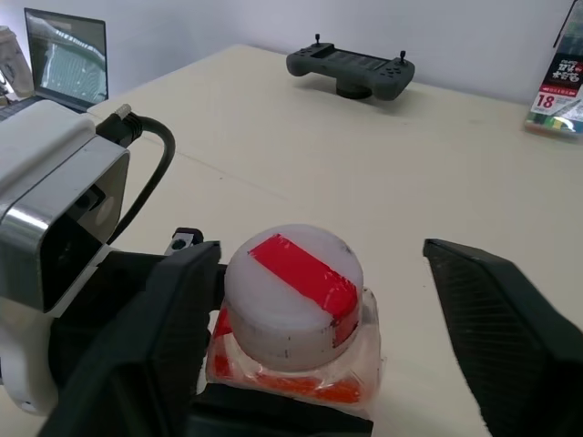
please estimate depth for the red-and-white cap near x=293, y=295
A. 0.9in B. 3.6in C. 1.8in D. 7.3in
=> B
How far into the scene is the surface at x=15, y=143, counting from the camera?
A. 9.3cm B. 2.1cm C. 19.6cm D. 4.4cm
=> A
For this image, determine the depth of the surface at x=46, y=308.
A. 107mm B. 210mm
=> A
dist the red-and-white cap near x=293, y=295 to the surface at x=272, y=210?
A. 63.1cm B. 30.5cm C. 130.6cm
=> B
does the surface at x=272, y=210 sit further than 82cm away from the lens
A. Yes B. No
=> B
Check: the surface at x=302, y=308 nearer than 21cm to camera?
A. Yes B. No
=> A
